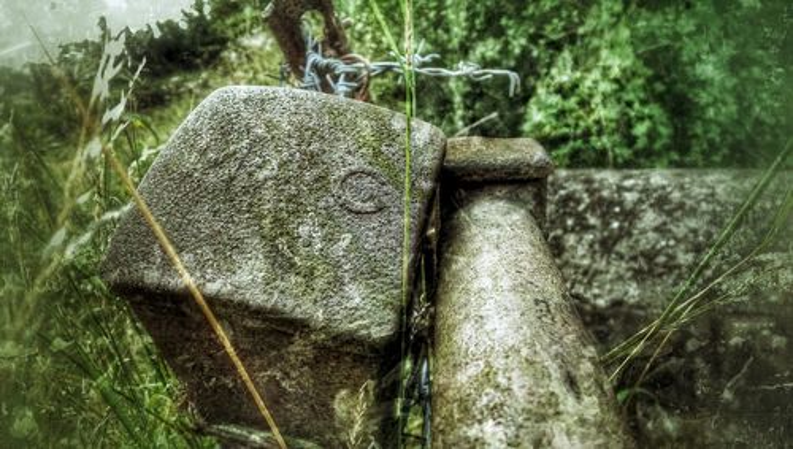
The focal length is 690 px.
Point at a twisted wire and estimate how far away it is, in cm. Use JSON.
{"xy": [363, 70], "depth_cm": 74.8}
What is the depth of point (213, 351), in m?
0.577
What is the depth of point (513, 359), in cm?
43.8
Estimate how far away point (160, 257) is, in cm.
53.9
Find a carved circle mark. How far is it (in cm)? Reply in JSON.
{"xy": [362, 191], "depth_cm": 55.1}
